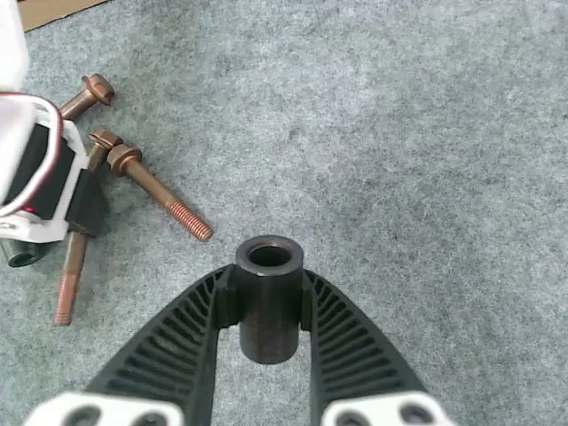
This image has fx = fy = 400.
(1) In this picture, how far from the camera is pixel (152, 92)? Use millimetres.
Solution: 252 mm.
(2) Which is closer: pixel (459, 387), pixel (371, 161)?
Solution: Pixel (459, 387).
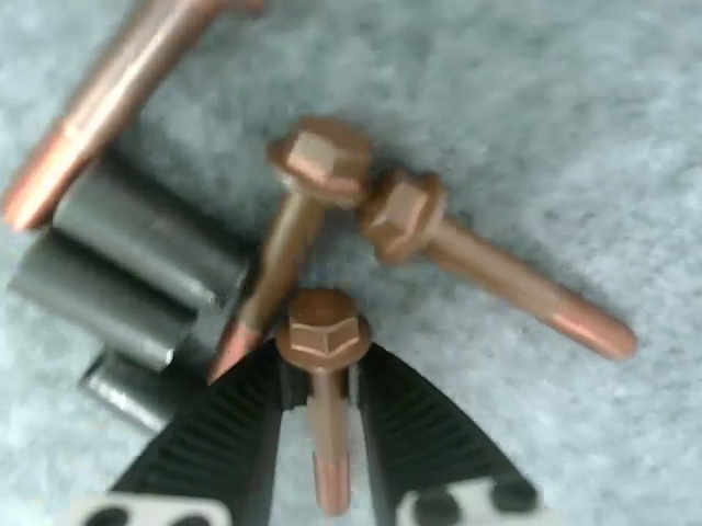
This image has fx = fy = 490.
(3) In this picture, how far from the camera is pixel (512, 509)? Use millimetres.
Solution: 73 mm.
(4) Which is closer: pixel (94, 346), pixel (153, 197)?
Solution: Pixel (153, 197).
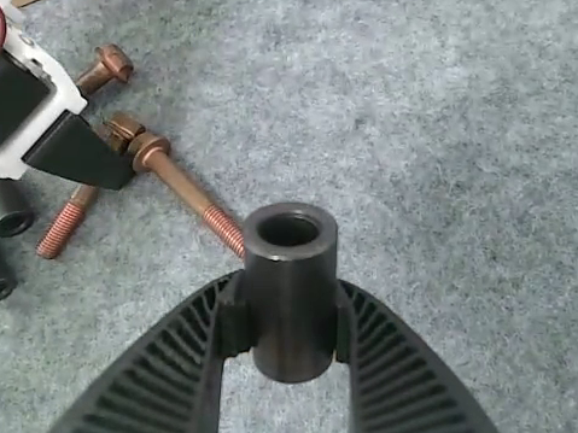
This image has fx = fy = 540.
(5) In this picture, how far from the camera is pixel (340, 326)? Use millimetres.
Solution: 120 mm.
(6) Which is closer: pixel (168, 191), pixel (548, 216)?
Solution: Pixel (548, 216).
